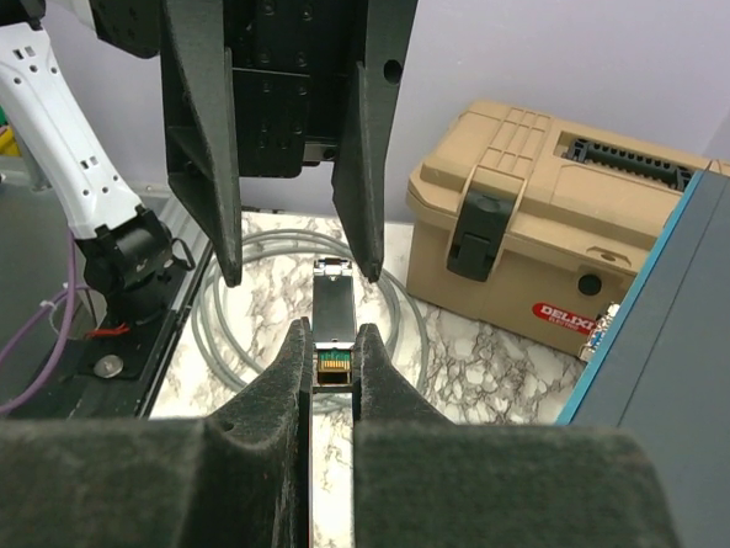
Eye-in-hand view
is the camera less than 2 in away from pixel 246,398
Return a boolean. false
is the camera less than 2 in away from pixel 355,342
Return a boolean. false
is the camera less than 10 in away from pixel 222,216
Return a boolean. true
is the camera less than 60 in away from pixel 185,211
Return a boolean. true
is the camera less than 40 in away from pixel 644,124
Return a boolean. true
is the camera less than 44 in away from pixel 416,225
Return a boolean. true
